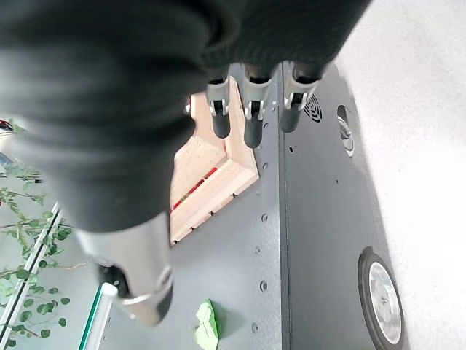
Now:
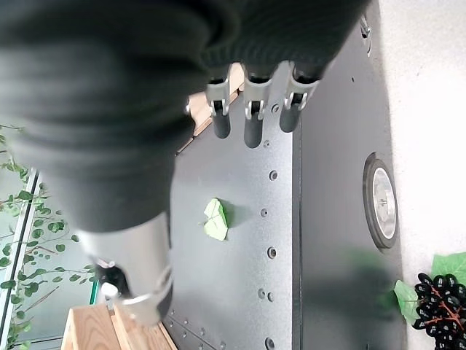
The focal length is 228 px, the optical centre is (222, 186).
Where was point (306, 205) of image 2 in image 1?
[296, 321]
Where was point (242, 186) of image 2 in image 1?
[234, 291]
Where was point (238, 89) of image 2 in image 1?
[232, 192]
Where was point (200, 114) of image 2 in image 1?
[198, 211]
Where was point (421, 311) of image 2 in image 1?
out of view
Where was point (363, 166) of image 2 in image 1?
[357, 263]
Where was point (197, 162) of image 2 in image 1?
[193, 255]
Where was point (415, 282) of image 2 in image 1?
out of view
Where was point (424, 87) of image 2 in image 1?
[406, 182]
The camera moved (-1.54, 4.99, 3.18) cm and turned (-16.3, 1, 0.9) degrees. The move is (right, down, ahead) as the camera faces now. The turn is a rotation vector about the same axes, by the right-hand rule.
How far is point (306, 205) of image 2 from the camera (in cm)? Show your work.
Match in image 1: (296, 321)
Lens distortion: small
Corrected for the turn = (296, 321) rotated by (16.3, -1, -0.9) degrees = (285, 243)
Disparity in y = 243 - 205 = 38 px
Pixels from centre = 243 - 186 = 57 px
Depth = (focal length * move down - pixels from centre * move ahead) / disparity = (228 * 4.99 - 57 * 3.18) / 38 = (1137.72 - 181.26) / 38 = 956.46 / 38 = 25.2 cm
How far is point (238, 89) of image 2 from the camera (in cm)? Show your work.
Match in image 1: (232, 192)
Lens distortion: small
Corrected for the turn = (232, 192) rotated by (16.3, -1, -0.9) degrees = (228, 126)
Disparity in y = 126 - 89 = 37 px
Pixels from centre = 126 - 186 = -60 px
Depth = (focal length * move down - pixels from centre * move ahead) / disparity = (228 * 4.99 - (-60) * 3.18) / 37 = (1137.72 - (-190.8)) / 37 = 1328.52 / 37 = 35.9 cm
